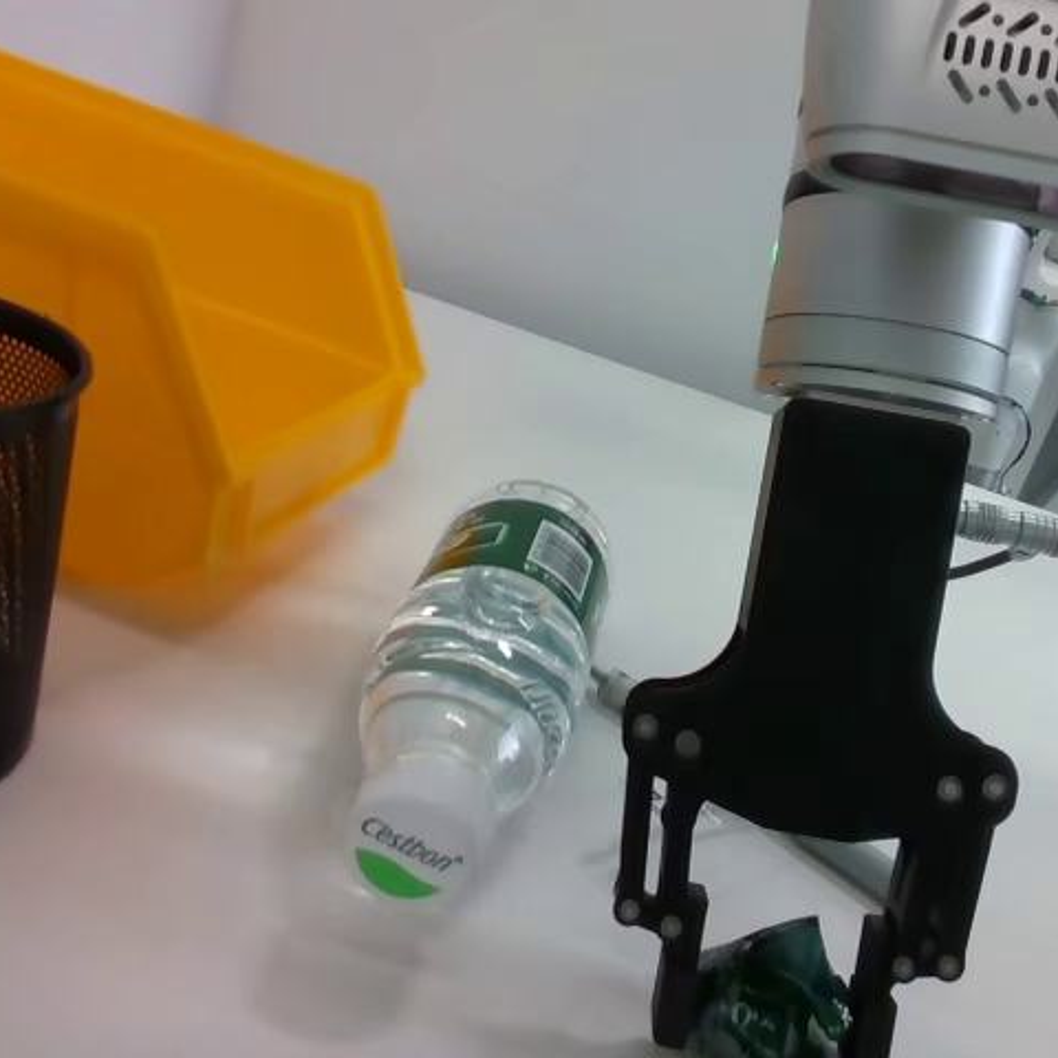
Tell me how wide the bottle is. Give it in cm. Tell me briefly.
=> Maybe 5.6 centimeters.
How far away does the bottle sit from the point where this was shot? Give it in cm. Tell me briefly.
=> Close to 34.8 centimeters.
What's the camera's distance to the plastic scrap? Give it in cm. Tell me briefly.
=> 31.1 centimeters.
